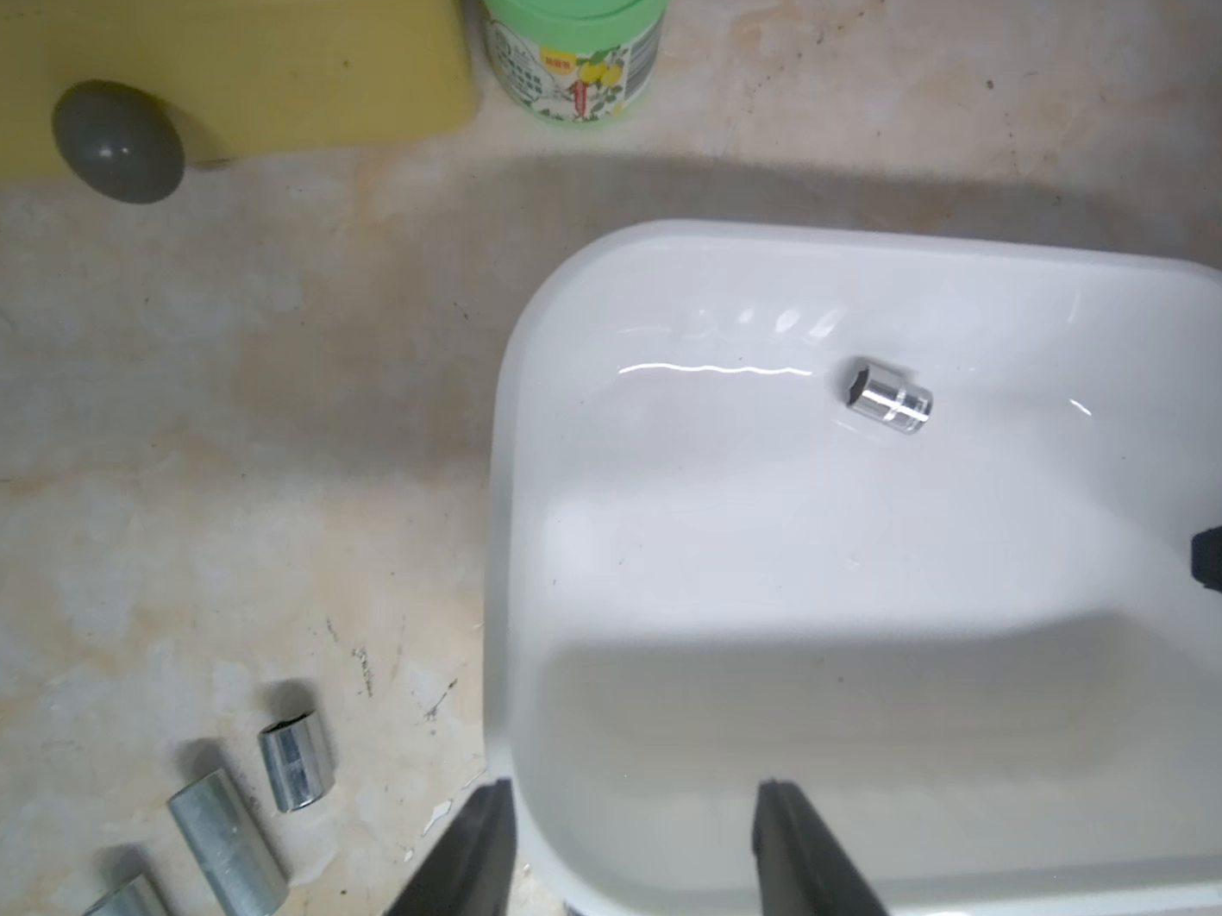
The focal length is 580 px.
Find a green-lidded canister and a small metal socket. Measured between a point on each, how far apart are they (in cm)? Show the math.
Green-lidded canister: pixel (571, 20), depth ~ 16.5 cm
Small metal socket: pixel (887, 398), depth ~ 21.4 cm
Offset in the image plane ~ 14.5 cm
Depth offset = 21.4 - 16.5 = 4.9 cm
Straight-line distance = sqrt(offset in the image plane**2 + depth offset**2) = sqrt(14.5**2 + 4.9**2) = 15.3 cm
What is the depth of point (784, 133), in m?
0.23
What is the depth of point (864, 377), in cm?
21.4
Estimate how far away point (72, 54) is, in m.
0.15
